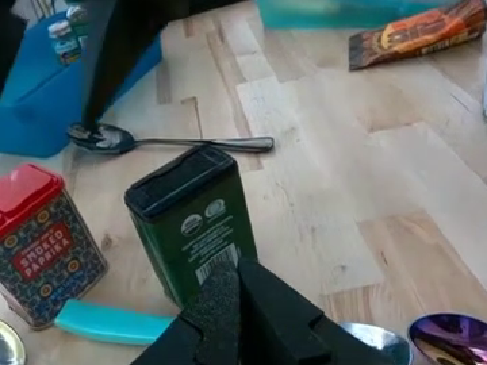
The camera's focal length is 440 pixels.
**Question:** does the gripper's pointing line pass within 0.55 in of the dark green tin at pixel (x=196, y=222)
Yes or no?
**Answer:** No.

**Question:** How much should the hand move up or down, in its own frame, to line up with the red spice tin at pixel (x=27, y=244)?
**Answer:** 2.1 in down.

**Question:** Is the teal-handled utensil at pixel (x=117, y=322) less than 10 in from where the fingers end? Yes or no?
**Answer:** Yes.

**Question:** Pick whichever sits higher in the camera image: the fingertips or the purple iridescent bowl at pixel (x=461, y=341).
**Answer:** The fingertips.

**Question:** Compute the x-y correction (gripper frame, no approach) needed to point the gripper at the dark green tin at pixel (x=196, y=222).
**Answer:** 0.3 in left, 1.2 in down.

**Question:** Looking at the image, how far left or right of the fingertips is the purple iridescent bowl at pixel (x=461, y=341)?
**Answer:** 4.3 in right.

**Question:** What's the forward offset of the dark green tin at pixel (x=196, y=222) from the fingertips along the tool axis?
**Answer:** ~4.4 in.

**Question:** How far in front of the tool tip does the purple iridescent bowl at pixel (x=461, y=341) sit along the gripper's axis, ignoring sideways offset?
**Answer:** ~2.6 in.

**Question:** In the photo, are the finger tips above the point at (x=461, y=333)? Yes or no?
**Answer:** Yes.

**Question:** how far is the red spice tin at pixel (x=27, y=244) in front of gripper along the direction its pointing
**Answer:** ~5.1 in.

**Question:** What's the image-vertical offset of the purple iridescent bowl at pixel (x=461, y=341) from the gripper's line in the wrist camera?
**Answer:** 2.8 in down.

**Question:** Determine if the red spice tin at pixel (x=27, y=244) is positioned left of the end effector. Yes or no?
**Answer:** Yes.

